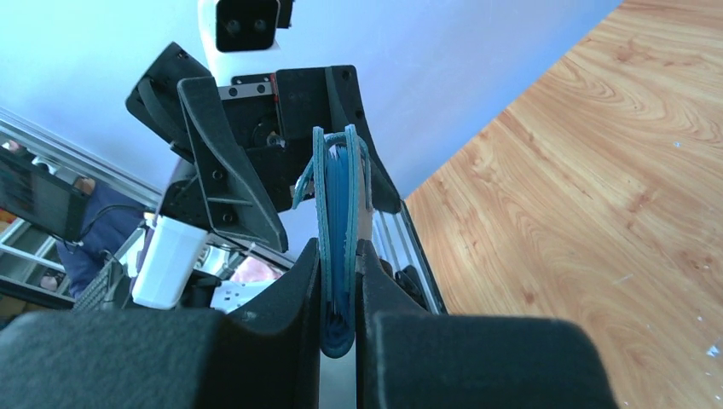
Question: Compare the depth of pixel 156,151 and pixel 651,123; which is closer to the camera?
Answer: When pixel 156,151 and pixel 651,123 are compared by distance to the camera, the closer is pixel 651,123.

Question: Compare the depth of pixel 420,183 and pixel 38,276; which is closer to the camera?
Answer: When pixel 420,183 and pixel 38,276 are compared by distance to the camera, the closer is pixel 420,183.

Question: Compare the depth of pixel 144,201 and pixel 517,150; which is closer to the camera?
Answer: When pixel 144,201 and pixel 517,150 are compared by distance to the camera, the closer is pixel 517,150.

